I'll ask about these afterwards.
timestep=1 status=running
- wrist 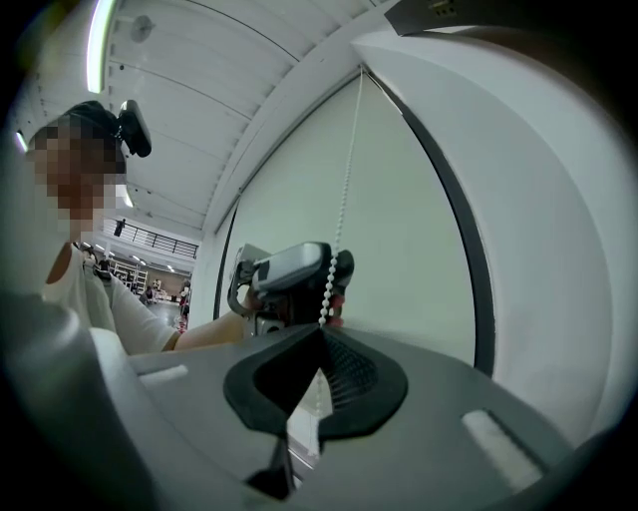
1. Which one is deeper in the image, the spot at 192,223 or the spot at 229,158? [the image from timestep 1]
spot at 192,223
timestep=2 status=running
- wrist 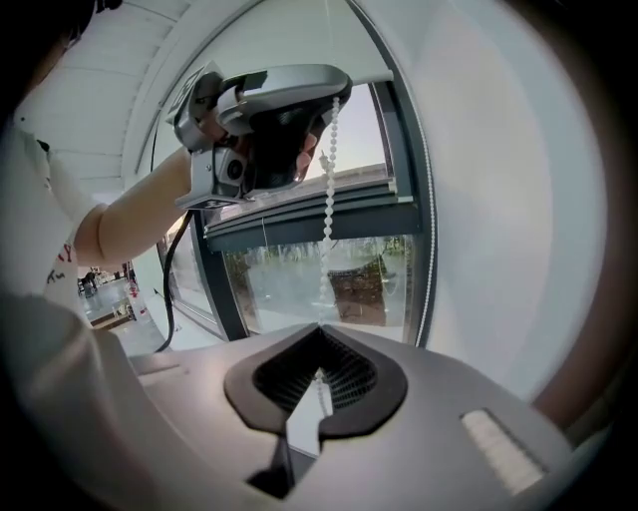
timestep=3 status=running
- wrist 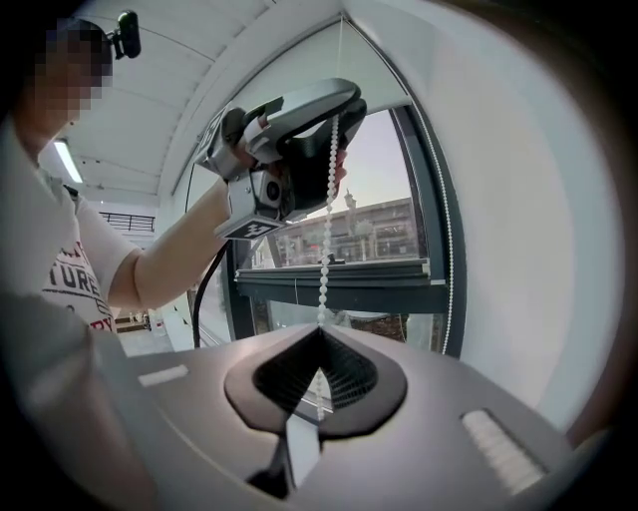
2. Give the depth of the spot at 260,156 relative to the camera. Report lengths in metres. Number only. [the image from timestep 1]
1.32
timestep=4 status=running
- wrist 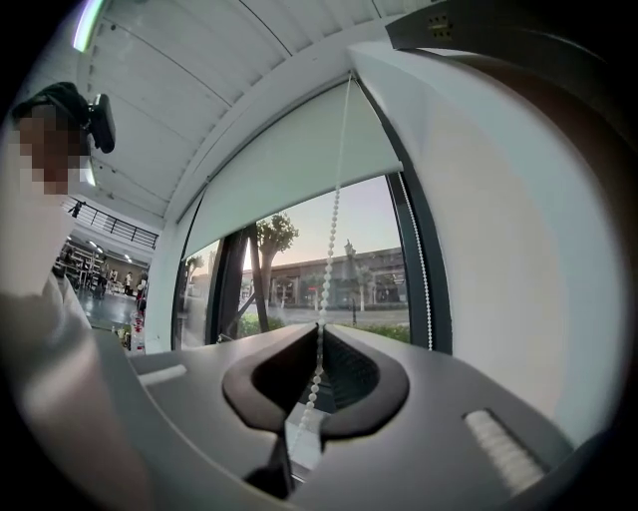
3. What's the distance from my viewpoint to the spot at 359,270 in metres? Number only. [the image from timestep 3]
0.39
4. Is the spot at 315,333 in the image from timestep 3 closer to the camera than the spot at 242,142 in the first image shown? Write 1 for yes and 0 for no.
1
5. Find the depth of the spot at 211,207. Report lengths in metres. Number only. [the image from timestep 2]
0.14
